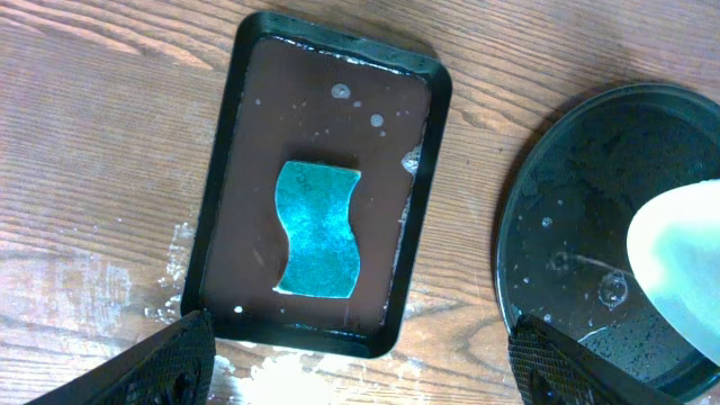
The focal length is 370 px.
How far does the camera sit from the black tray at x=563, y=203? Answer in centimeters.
Approximately 38.7 centimeters.
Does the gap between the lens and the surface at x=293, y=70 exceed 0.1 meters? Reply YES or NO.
YES
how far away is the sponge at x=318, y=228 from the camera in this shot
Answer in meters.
That's 0.342 meters.
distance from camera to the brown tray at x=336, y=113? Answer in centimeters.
Approximately 34.4 centimeters.
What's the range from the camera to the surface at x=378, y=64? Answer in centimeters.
I'd say 34.6 centimeters.
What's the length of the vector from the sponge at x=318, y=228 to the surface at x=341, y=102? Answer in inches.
They're about 4.7 inches apart.
